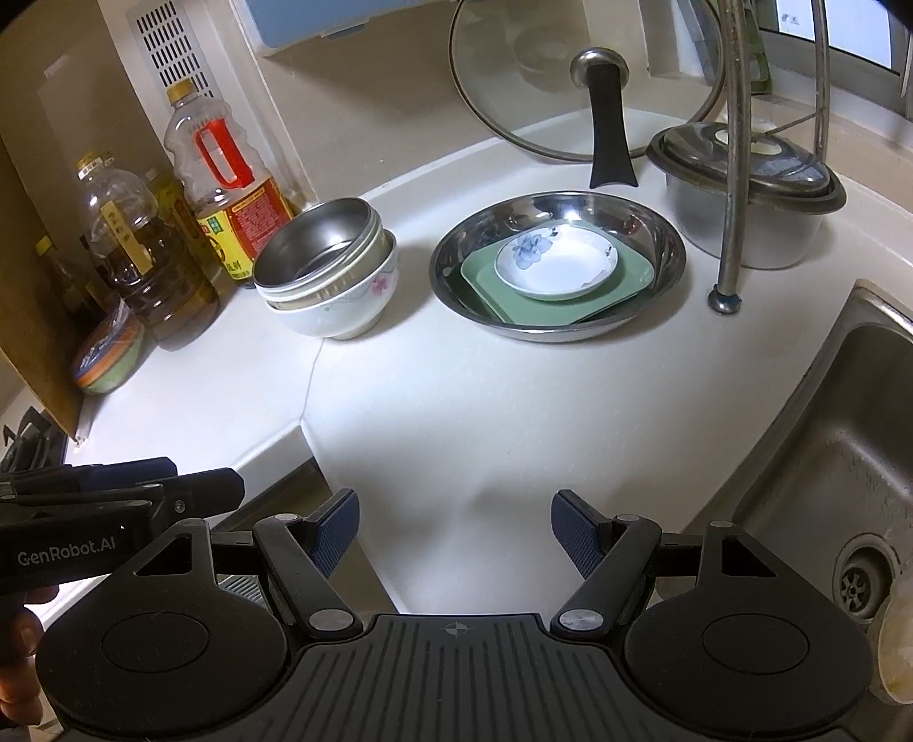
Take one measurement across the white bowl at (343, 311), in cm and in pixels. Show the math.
Real size ≈ 9.4 cm
Edges: (290, 328), (397, 282)
Size in pixels = √((397 − 290)² + (328 − 282)²) = 116 px
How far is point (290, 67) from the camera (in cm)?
32.3
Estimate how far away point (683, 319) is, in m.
0.284
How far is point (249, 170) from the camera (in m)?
0.408
